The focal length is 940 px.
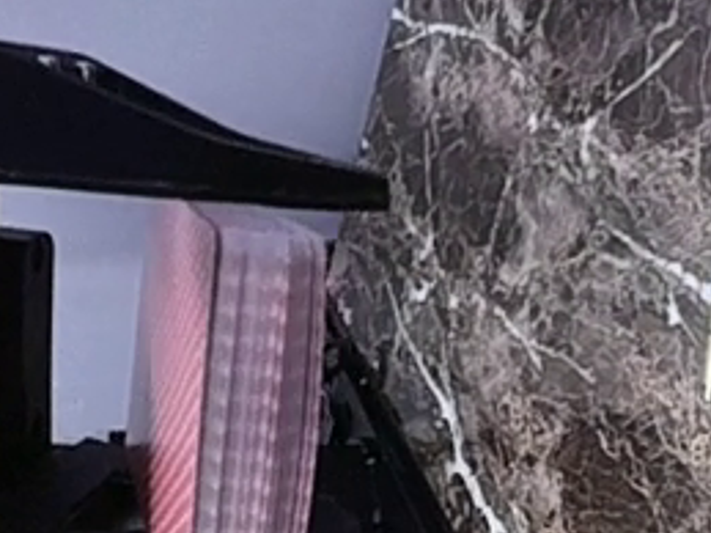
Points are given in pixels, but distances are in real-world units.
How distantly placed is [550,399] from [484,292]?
74 mm

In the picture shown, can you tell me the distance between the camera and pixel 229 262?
11.9 centimetres

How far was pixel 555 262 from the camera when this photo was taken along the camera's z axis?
1.247 ft

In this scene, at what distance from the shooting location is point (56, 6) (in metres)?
0.535

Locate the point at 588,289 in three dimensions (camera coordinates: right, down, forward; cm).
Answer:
(9.0, 0.9, 35.7)

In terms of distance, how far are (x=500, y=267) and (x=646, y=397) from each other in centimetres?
11.7

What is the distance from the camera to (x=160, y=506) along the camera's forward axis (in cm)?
15.1

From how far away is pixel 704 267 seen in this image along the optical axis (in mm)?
296

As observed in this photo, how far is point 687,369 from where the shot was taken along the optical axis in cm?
30.1

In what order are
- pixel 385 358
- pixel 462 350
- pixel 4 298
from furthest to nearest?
pixel 385 358 → pixel 462 350 → pixel 4 298

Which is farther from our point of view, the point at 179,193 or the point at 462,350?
the point at 462,350

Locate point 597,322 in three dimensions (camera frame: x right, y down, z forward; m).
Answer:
(0.092, 0.022, 0.351)

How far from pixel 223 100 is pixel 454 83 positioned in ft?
0.606

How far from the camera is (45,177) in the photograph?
0.144 meters

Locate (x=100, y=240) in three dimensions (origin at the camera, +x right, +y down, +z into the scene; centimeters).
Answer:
(-17.3, -1.7, 62.2)

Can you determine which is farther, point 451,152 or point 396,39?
point 396,39

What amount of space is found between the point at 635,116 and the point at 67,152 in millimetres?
242

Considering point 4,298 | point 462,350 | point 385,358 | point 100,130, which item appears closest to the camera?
point 100,130

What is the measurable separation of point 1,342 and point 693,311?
21.9 centimetres

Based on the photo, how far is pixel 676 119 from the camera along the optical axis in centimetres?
31.0

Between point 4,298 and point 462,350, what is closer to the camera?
point 4,298

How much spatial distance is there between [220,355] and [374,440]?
0.408 meters

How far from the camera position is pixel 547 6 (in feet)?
1.281
